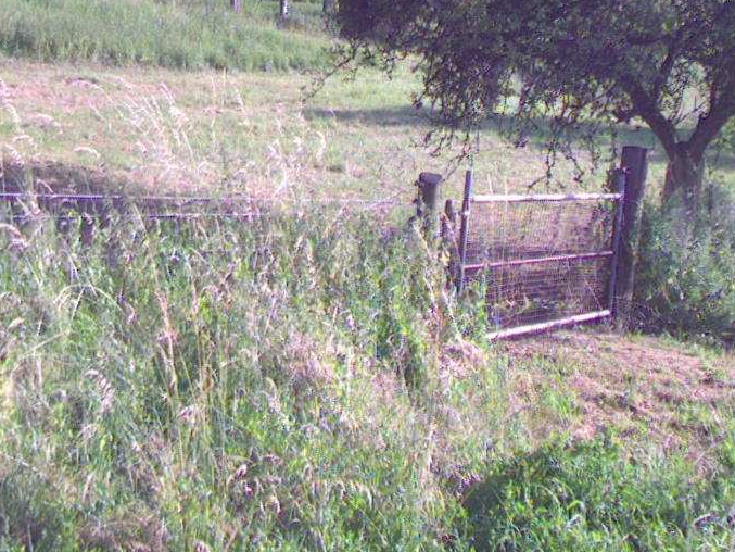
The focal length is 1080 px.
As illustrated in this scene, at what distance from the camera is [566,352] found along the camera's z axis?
28.7ft

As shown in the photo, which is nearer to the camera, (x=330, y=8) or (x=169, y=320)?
(x=169, y=320)

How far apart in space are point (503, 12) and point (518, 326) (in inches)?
211

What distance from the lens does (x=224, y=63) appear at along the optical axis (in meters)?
34.5

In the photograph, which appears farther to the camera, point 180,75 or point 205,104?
point 180,75

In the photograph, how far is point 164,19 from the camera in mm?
34528

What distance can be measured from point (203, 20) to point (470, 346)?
30.5m

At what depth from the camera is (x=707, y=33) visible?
1320 centimetres

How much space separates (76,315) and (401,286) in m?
2.75

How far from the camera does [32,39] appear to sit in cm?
2853

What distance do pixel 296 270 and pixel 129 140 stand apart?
45.3ft

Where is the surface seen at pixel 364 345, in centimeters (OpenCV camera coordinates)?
(-4, 38, 647)

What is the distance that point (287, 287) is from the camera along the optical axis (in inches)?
256

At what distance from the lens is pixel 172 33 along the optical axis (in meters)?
33.9

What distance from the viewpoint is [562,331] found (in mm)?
9981

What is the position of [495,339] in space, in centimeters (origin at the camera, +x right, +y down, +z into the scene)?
(87, 42, 825)

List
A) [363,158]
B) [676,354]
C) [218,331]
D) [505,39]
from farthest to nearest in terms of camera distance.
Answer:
[363,158]
[505,39]
[676,354]
[218,331]

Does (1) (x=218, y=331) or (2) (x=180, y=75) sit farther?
(2) (x=180, y=75)

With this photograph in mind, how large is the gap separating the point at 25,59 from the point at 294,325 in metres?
24.4

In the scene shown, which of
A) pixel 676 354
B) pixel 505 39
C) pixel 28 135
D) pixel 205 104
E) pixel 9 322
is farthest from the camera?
pixel 205 104

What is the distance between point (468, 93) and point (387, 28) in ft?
9.16

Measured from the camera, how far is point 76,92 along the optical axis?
24.5 meters

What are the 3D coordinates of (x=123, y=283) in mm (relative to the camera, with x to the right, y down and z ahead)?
(-1293, 45, 5651)
